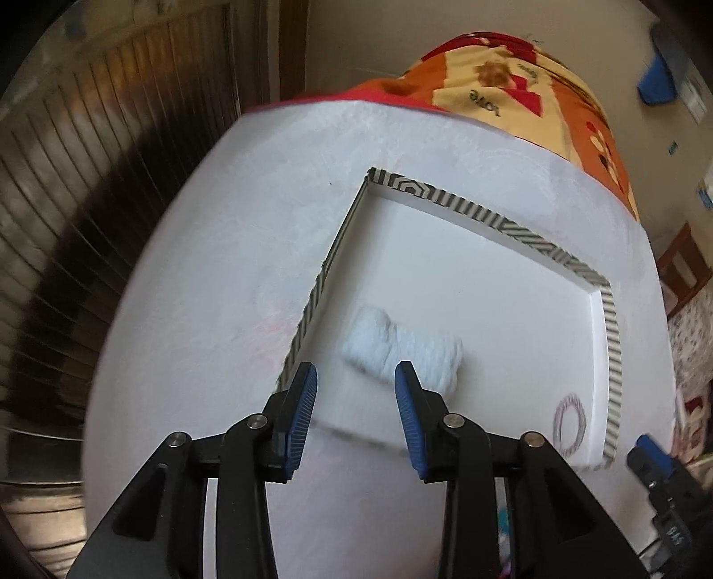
How big is the depth gap between the surface at (x=255, y=165) and the surface at (x=554, y=364)? Use mm.
Answer:
48
The surface at (x=321, y=342) and the white fluffy scrunchie at (x=403, y=350): which one is nearer to the camera?
Answer:
white fluffy scrunchie at (x=403, y=350)
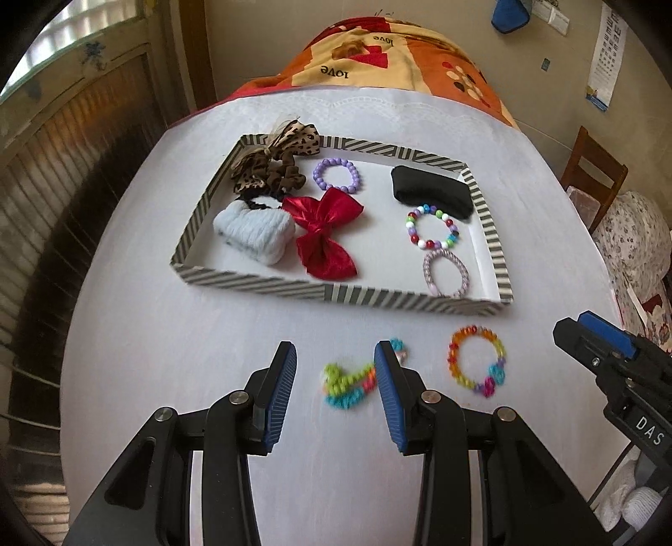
How big is the depth gap between the red bow at (x=324, y=235) and the surface at (x=303, y=450)? Use mm.
Answer:
77
The black pouch at (x=433, y=191) and the white table at (x=168, y=336): which one is nearer to the camera?
Answer:
white table
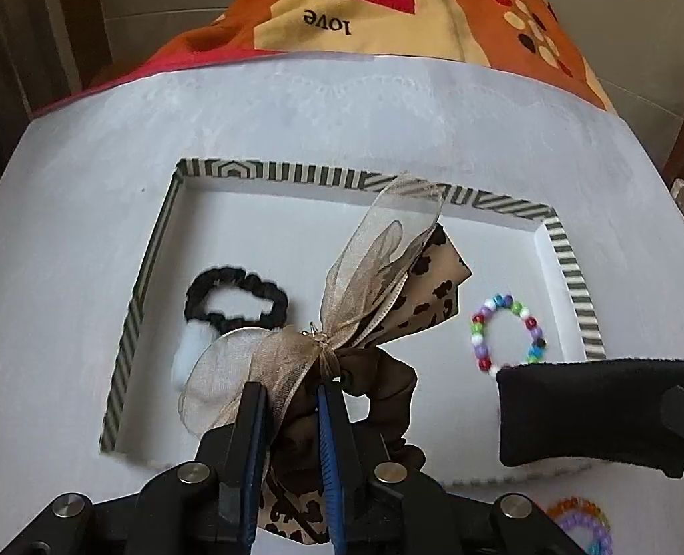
How big is the depth gap between the white worktop at (x=41, y=309) and the surface at (x=415, y=303)? Use mm.
Answer:
108
The surface at (x=190, y=530) and the striped tray at (x=154, y=255): which one is nearer to the camera?
Answer:
surface at (x=190, y=530)
